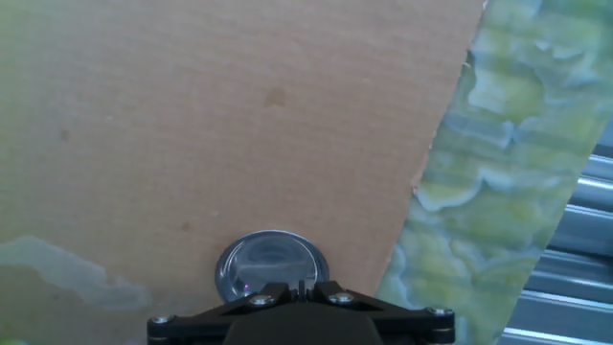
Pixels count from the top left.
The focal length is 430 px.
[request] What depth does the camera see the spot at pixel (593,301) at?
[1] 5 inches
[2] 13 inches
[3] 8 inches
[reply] 2
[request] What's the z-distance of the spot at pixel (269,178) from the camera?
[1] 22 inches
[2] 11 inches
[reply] 2
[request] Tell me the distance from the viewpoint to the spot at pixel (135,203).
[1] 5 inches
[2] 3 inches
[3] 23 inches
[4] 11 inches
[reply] 4
